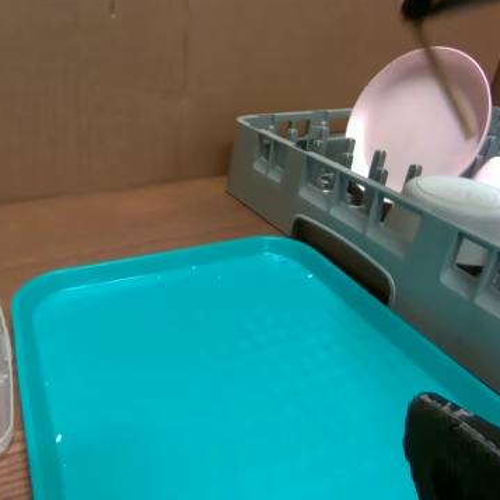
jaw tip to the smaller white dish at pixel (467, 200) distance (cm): 41.1
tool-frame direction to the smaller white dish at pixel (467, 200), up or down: down
